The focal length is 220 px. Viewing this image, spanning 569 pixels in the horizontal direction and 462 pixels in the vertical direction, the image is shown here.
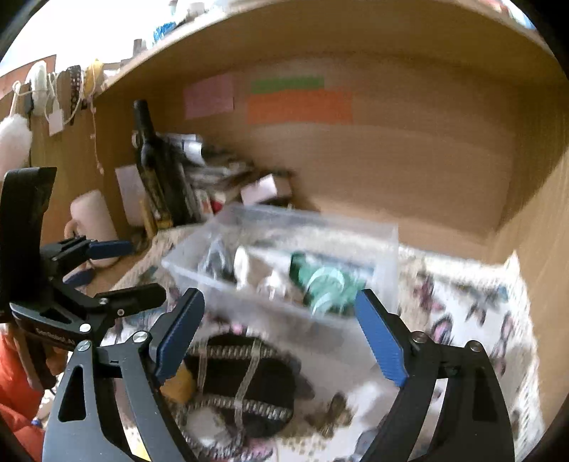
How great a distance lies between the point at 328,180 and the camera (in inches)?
15.37

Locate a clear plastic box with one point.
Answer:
[384,242]

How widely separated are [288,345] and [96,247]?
0.732 feet

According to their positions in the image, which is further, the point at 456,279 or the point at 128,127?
the point at 128,127

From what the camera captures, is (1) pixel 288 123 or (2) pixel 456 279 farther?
(1) pixel 288 123

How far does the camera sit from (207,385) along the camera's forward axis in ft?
0.484

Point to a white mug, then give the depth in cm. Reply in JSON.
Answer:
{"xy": [92, 220], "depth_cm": 30.4}

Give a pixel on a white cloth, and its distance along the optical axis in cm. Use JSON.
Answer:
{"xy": [242, 265], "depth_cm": 22.1}

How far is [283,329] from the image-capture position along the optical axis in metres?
0.198

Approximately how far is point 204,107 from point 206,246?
1.084 feet

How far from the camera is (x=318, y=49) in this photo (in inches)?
9.43

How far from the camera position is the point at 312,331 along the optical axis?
7.09 inches

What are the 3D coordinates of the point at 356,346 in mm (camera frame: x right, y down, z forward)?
(68, 99, 169)

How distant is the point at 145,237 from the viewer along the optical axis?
0.439 metres

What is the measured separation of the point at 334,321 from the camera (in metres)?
0.159

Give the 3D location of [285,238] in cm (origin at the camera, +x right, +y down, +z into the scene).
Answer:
(1.0, 0.6, 37.0)

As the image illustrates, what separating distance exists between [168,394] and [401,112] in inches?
18.46

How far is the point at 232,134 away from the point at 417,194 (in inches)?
15.12

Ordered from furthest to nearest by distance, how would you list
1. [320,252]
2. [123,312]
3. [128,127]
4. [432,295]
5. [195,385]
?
[128,127]
[320,252]
[432,295]
[195,385]
[123,312]

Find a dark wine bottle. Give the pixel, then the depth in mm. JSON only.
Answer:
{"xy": [157, 171], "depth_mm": 319}

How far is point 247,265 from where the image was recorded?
220 millimetres
